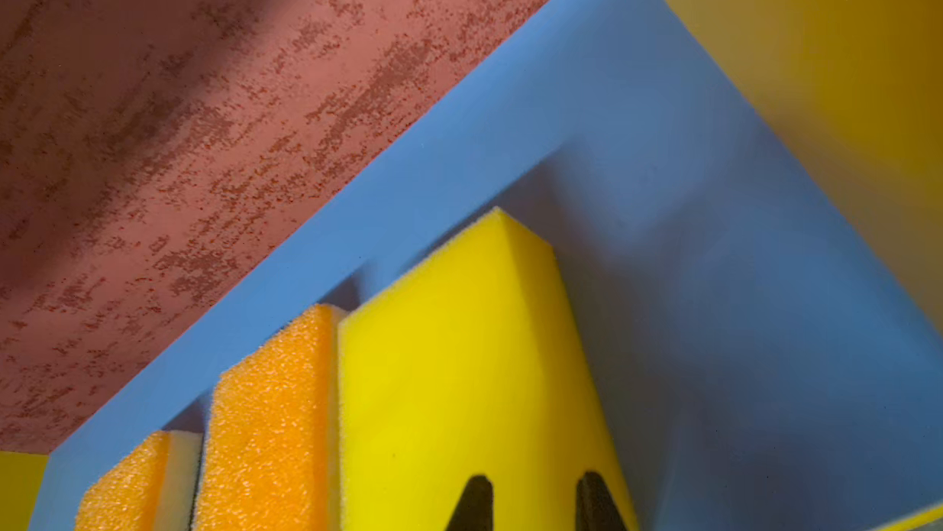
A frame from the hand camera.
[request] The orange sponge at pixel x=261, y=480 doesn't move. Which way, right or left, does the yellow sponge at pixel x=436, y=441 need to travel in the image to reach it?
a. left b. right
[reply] a
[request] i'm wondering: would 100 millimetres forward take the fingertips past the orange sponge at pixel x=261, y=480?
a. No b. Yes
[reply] b
